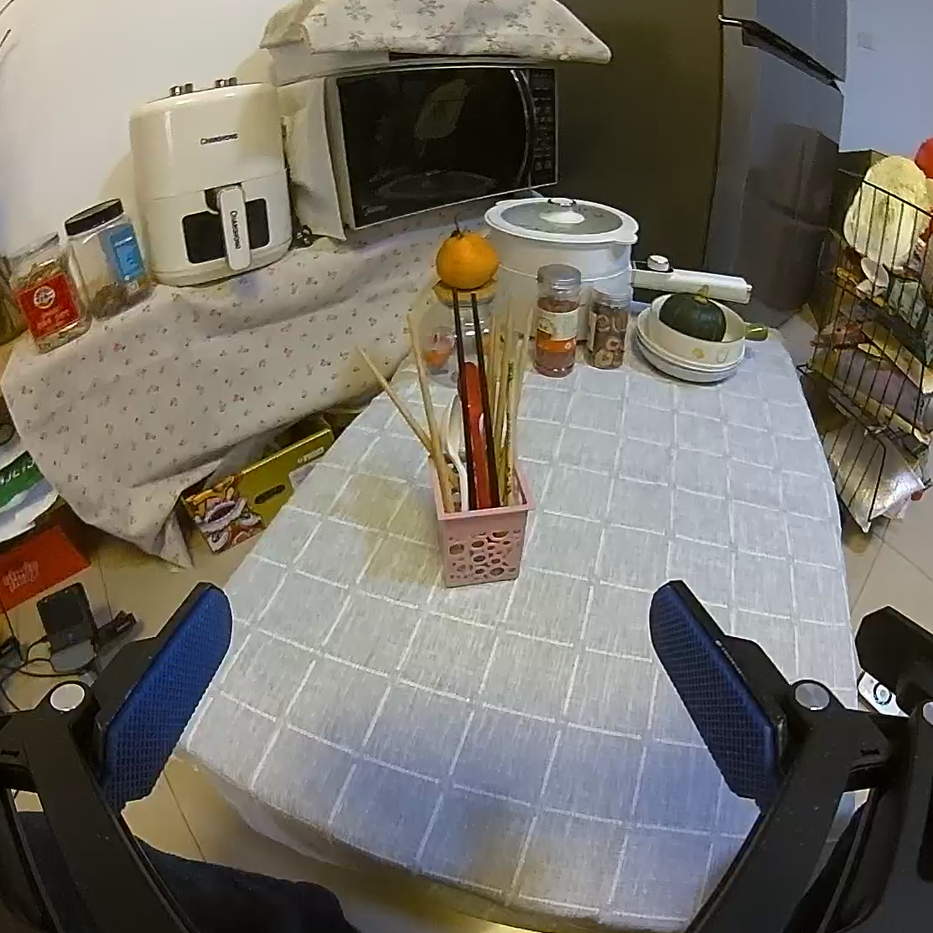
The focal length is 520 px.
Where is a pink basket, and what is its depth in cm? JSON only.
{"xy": [478, 542], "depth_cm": 42.0}
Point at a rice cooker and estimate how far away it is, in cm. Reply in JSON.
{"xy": [534, 232], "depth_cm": 65.8}
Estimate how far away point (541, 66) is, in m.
0.72
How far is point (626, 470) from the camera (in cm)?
55.6
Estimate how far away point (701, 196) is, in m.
0.82
